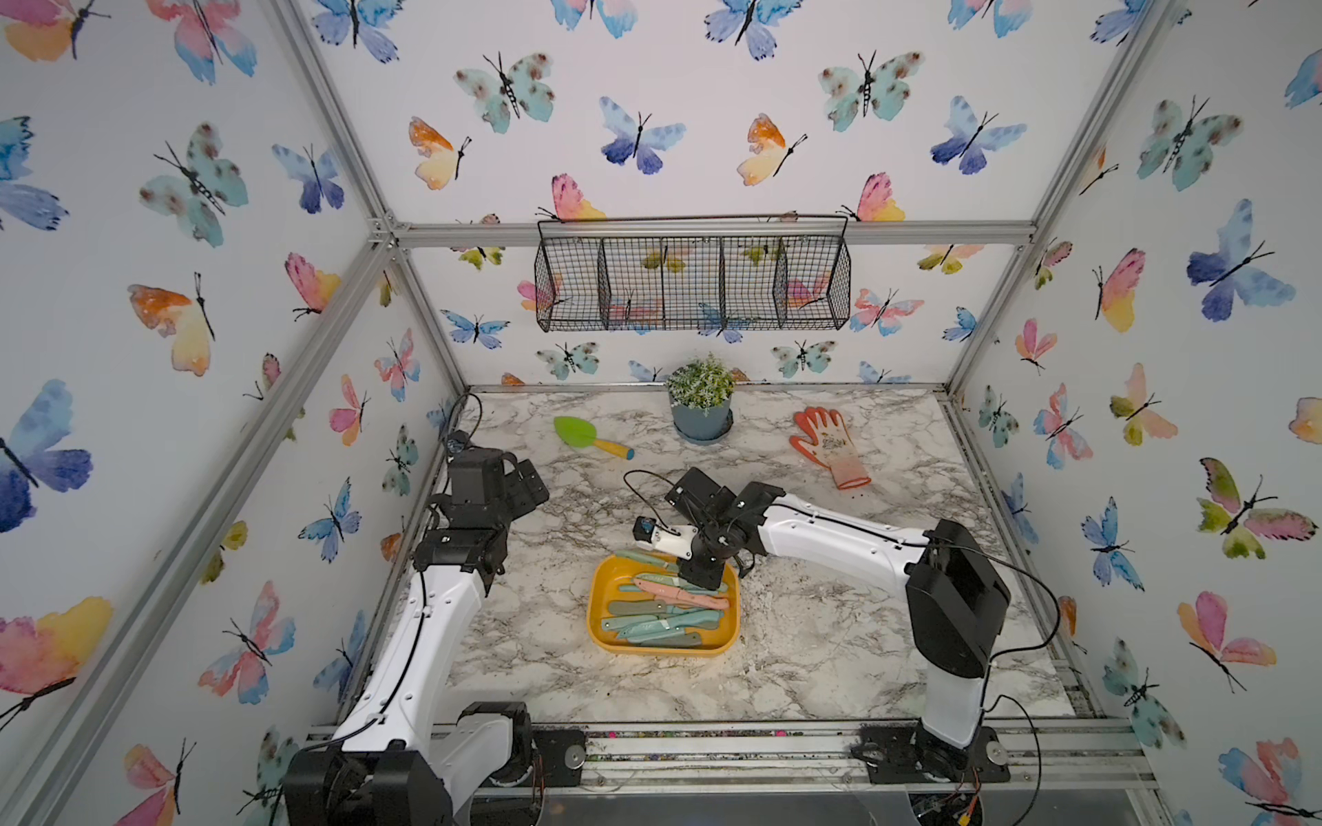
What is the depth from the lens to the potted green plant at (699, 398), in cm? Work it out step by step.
Edge pixels: (668, 398), (730, 398)
Real size: about 12.2 cm
Size in the image = 730 - 668 = 62 px
Focal length: about 520 px
Distance = focal length * real size / size in the image = 520 * 12.2 / 62 = 102.3 cm
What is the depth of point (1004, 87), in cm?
79.1
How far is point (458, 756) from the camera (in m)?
0.53
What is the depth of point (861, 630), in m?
0.88
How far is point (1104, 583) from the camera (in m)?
0.83
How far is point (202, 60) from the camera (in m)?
0.62
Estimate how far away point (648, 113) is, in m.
0.83
